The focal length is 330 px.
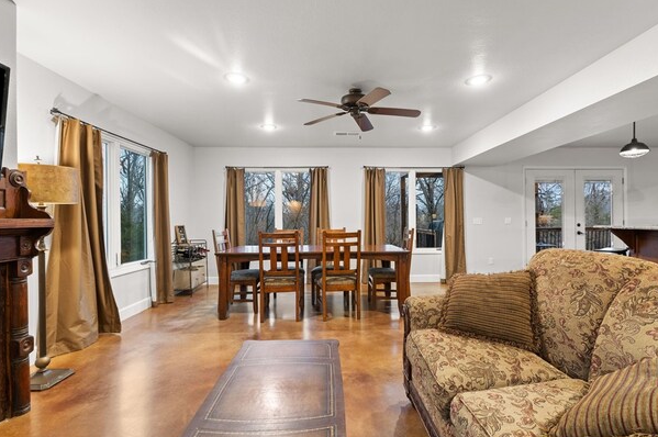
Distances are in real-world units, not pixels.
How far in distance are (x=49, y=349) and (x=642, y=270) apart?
400 cm

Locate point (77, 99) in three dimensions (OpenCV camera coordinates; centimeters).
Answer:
(-238, -113, 316)

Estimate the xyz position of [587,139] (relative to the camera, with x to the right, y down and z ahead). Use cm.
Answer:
(418, -127, 519)

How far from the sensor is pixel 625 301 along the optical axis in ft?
4.15

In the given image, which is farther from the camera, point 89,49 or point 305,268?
point 305,268

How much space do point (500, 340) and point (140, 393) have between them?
2286 millimetres

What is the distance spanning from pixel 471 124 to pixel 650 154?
416 cm

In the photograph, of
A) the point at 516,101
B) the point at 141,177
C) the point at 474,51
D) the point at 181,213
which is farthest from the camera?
the point at 181,213

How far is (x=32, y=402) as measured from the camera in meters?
2.11

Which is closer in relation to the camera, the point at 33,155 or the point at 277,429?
the point at 277,429

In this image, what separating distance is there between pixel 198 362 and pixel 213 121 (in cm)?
294

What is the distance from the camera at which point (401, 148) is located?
584 centimetres

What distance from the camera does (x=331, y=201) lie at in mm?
5837

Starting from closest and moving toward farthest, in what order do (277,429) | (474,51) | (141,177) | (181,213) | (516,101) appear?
(277,429) → (474,51) → (516,101) → (141,177) → (181,213)

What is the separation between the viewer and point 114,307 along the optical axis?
334cm

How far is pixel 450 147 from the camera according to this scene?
19.1 feet

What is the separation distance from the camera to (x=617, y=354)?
118cm

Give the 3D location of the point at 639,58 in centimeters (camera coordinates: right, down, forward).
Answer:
(219, -112, 226)

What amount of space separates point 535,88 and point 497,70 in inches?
26.4

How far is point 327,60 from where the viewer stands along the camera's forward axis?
2610 mm

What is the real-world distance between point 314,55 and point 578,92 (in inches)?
90.8

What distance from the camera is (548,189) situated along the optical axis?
5888mm

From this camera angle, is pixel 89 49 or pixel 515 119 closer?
pixel 89 49
